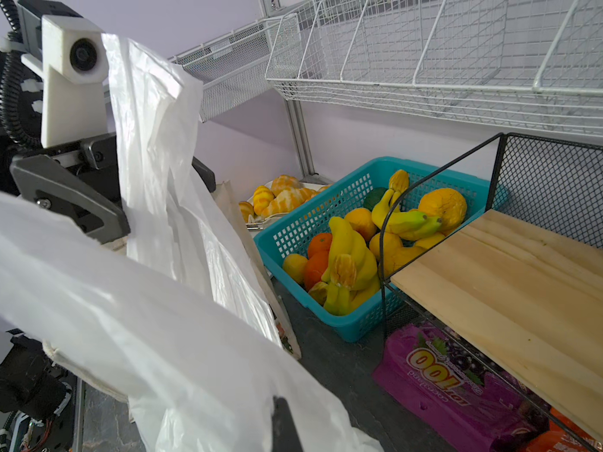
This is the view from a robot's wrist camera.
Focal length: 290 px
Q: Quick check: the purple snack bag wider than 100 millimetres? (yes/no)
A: No
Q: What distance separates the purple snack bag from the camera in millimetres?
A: 284
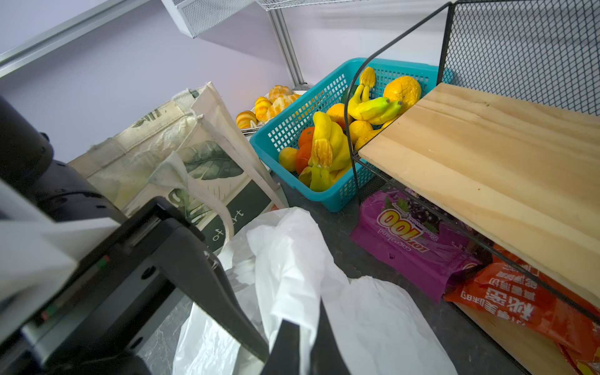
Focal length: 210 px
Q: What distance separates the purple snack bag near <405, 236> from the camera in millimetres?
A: 266
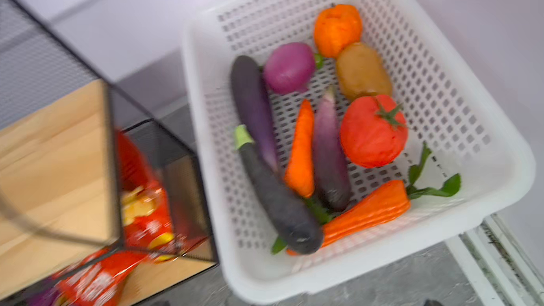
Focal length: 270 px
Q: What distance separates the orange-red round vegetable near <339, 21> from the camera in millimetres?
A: 345
